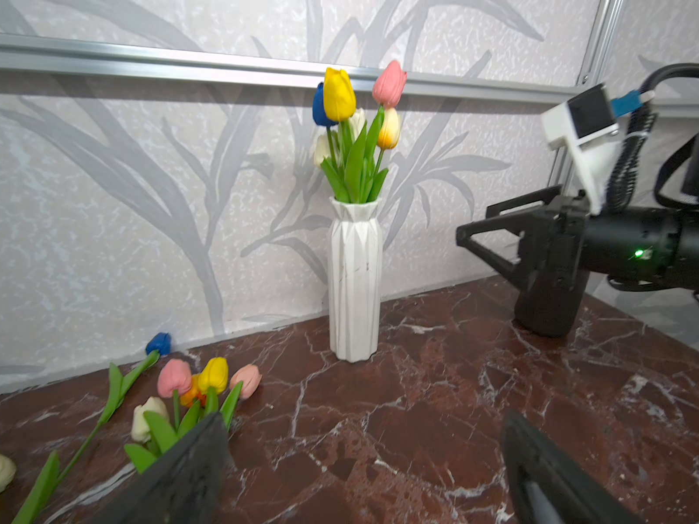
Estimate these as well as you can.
Measured from the camera, the spot at [124, 118] is 39.8 centimeters away.
Of the spot at [645, 43] and the spot at [207, 99], the shallower in depth is the spot at [207, 99].
Between the spot at [268, 505] and the spot at [687, 277], the lens is nearest to the spot at [687, 277].
